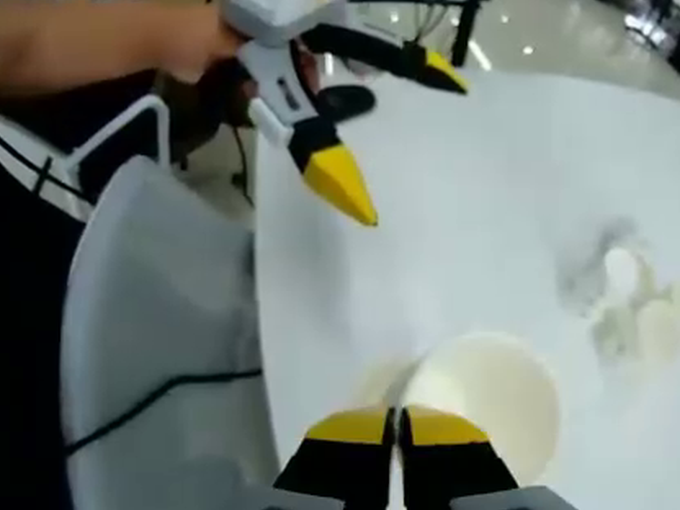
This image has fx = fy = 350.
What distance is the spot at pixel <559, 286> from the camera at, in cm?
33.3 cm
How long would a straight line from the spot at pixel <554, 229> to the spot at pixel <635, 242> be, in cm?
10.6 cm
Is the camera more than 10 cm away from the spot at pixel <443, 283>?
Yes
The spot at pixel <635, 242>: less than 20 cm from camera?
No
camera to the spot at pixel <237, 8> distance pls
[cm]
17.0 cm
